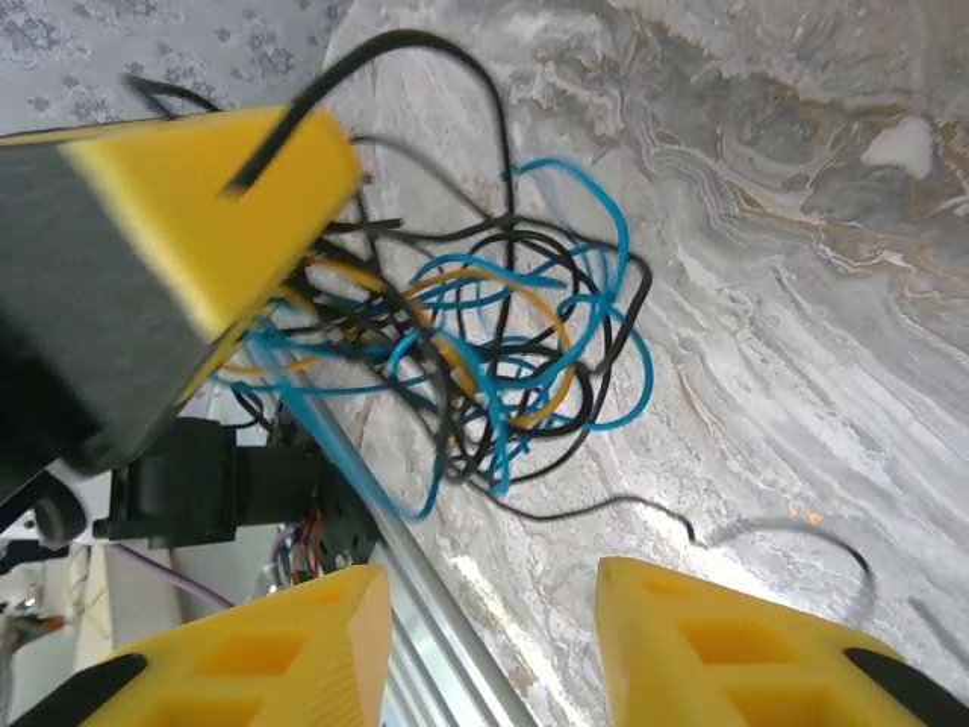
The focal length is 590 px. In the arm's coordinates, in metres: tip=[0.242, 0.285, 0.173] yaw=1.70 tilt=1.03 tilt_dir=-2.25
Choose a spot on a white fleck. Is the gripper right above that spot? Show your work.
White fleck: pixel (903, 144)
Where the gripper would land: (851, 534)
Gap right in the picture ≈ 0.035 m
Gap up in the picture ≈ 0.124 m
Picture right, in the arm's axes = (cos(yaw), sin(yaw)) = (cos(1.70), sin(1.70)) = (-0.129, 0.992)
Picture up, in the arm's axes = (-sin(yaw), cos(yaw)) = (-0.992, -0.129)
Move = gap right × picture right + gap up × picture up = 0.035 × (-0.129, 0.992) + 0.124 × (-0.992, -0.129) = (-0.128, 0.019) m
Target = tip + move = (0.242, 0.285) + (-0.128, 0.019) = (0.114, 0.304) m
Length of the move = √((-0.128)² + 0.019²) = 0.129 m
Lined up (within 0.02 m)? 0.129 ≥ 0.02, so no
